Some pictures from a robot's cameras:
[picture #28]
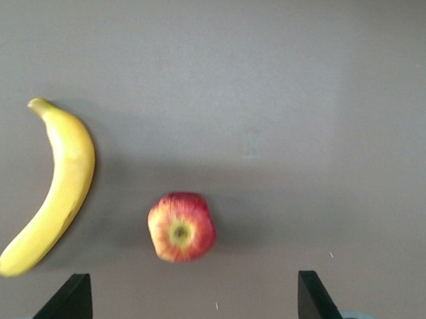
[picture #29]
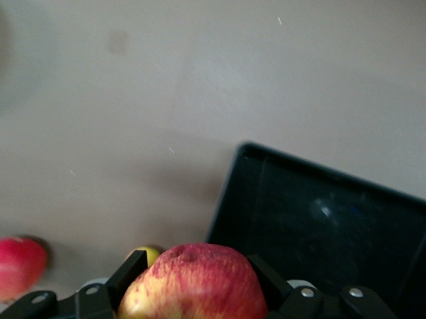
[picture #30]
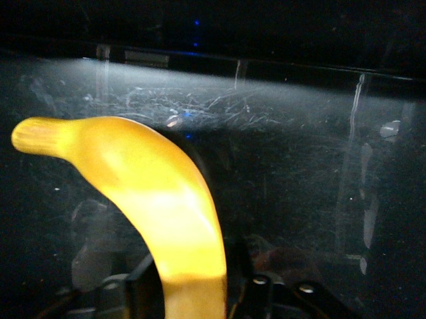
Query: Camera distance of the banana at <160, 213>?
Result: 11.2 cm
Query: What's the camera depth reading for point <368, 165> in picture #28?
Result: 40.5 cm
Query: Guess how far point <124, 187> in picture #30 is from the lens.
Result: 10.9 cm
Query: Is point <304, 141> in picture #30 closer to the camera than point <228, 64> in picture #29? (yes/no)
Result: Yes
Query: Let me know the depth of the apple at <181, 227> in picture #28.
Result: 34.9 cm
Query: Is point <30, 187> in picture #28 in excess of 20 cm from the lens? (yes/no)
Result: Yes
